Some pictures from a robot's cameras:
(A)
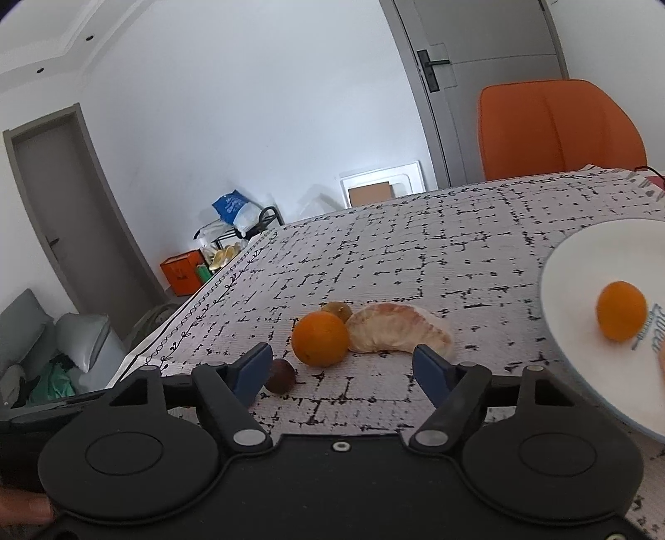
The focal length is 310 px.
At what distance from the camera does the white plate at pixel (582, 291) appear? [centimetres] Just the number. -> 16.5
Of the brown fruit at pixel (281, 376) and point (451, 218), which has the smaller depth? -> brown fruit at pixel (281, 376)
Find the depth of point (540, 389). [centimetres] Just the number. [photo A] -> 7.2
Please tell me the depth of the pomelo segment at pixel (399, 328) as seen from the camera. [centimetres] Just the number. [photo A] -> 21.3
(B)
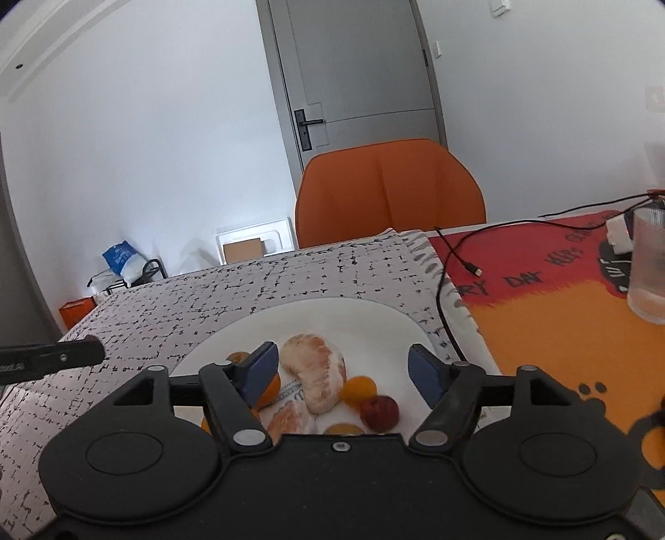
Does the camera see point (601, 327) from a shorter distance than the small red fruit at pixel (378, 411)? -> No
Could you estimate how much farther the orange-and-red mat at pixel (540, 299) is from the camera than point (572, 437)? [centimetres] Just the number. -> 23.6
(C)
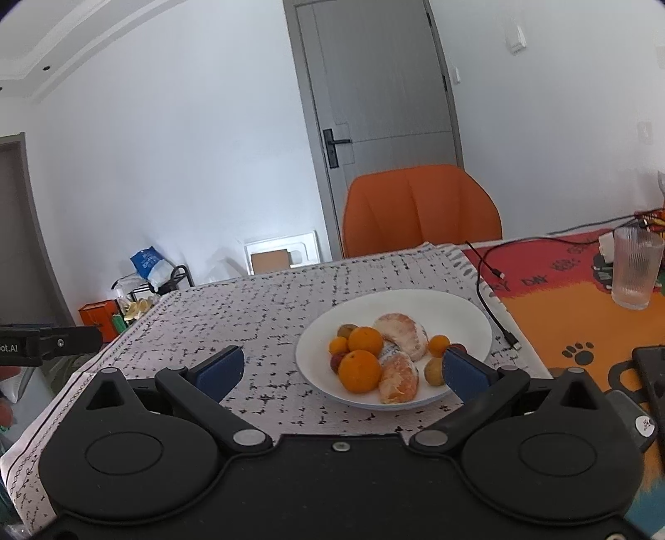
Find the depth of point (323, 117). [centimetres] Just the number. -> 161.7
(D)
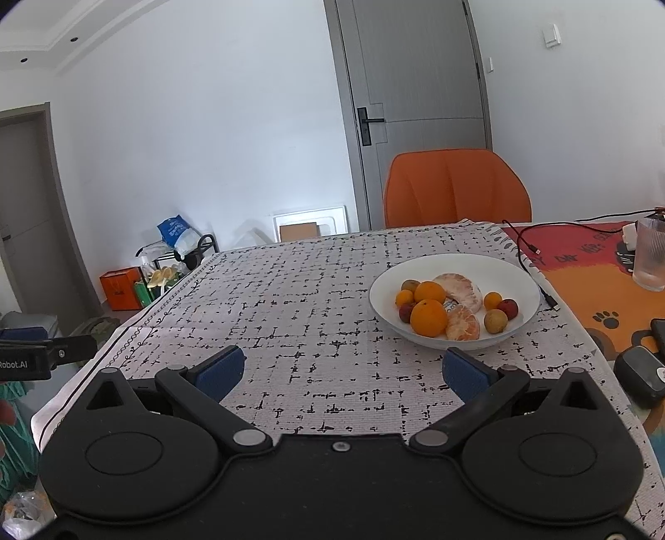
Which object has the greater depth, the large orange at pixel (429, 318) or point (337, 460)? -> large orange at pixel (429, 318)
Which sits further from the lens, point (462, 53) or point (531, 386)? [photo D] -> point (462, 53)
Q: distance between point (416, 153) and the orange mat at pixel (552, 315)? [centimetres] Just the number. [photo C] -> 155.8
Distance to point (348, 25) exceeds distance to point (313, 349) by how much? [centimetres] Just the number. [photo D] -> 104.9
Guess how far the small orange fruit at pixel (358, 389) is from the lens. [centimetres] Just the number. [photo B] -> 19.5
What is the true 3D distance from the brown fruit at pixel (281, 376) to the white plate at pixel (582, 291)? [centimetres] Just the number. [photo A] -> 21.9
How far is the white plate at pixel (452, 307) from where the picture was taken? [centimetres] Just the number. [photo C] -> 34.9
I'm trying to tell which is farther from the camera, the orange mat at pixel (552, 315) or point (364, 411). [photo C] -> orange mat at pixel (552, 315)
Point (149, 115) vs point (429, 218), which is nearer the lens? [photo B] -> point (429, 218)
